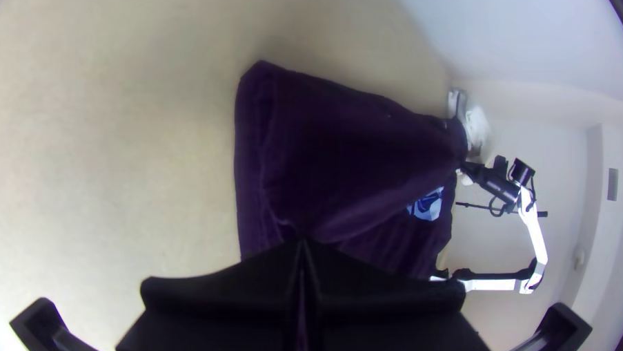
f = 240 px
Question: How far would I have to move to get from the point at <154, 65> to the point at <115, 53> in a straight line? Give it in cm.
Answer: 2.4 cm

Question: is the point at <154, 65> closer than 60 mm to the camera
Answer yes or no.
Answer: No

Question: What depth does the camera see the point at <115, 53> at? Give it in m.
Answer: 0.076 m

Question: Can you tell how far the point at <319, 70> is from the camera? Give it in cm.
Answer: 18.5 cm

